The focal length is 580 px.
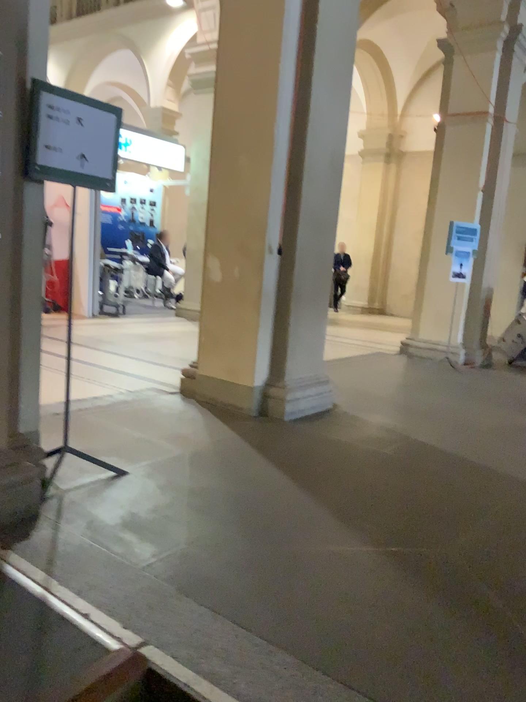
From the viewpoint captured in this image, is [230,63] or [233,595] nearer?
[233,595]

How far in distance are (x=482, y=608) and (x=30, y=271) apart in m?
2.28

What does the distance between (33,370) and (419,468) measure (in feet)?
7.32

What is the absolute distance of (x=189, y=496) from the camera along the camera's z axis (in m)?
2.80

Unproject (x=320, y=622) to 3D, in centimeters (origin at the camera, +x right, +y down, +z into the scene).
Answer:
(18, 89, 190)

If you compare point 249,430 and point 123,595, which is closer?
point 123,595

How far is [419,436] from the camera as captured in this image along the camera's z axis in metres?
4.17

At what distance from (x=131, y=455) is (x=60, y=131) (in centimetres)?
172

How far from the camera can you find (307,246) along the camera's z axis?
4.34 m

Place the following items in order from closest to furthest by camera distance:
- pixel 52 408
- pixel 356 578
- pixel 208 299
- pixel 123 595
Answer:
pixel 123 595 < pixel 356 578 < pixel 52 408 < pixel 208 299

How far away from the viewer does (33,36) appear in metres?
2.48

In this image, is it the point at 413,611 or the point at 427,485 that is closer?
the point at 413,611

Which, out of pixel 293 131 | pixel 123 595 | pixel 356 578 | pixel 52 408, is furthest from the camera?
pixel 293 131

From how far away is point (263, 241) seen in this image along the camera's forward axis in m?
4.17

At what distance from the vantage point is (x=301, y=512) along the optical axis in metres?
2.73

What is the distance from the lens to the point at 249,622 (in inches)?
73.3

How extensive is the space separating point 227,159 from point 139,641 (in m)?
3.43

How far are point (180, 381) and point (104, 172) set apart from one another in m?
2.29

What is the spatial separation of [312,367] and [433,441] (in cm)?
111

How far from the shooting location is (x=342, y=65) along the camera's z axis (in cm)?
414

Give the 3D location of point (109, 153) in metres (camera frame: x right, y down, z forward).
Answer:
(-0.74, -0.94, 2.80)

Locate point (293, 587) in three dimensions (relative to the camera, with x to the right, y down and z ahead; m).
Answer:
(0.10, 0.86, 2.09)

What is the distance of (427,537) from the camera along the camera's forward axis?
101 inches
